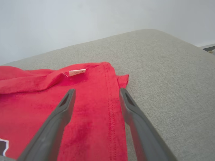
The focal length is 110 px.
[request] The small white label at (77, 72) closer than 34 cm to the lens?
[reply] yes
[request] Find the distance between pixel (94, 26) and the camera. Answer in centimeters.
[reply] Maybe 52.9 cm.
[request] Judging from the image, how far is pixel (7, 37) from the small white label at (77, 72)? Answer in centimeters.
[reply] The distance is about 53.0 cm.
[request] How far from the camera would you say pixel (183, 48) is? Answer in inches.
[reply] Looks like 10.9 in.
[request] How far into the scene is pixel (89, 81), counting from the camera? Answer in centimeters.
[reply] 18.0 cm or so.
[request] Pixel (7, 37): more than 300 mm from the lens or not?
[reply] yes
